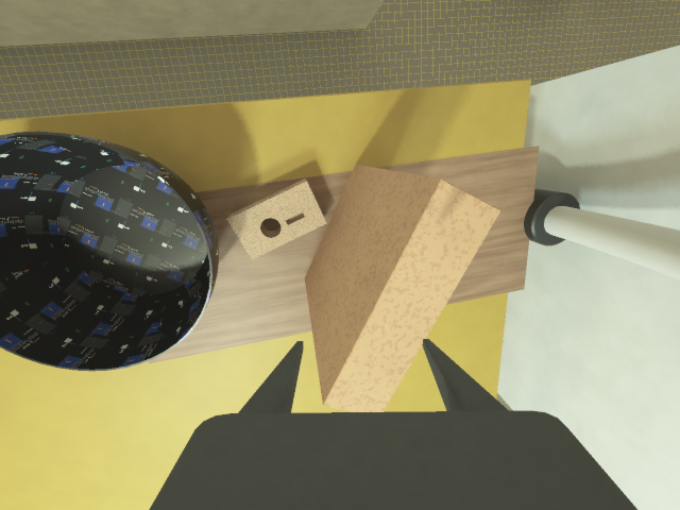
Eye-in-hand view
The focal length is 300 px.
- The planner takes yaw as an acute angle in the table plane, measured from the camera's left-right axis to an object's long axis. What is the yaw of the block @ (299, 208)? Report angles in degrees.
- 24°
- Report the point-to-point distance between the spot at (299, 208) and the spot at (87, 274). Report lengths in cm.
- 30 cm
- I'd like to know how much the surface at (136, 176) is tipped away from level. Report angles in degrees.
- 0°
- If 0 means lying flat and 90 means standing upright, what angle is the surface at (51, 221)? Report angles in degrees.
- 62°
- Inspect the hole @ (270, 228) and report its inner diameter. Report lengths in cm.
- 3 cm
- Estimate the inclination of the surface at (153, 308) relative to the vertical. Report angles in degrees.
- 24°
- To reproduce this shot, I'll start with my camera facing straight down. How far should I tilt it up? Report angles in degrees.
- 21°
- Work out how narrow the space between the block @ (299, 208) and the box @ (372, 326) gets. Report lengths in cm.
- 1 cm
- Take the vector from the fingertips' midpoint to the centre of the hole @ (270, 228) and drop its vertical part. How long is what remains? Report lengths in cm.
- 6 cm
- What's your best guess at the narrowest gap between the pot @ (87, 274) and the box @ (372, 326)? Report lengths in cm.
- 11 cm
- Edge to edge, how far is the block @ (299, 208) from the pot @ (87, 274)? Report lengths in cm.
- 2 cm
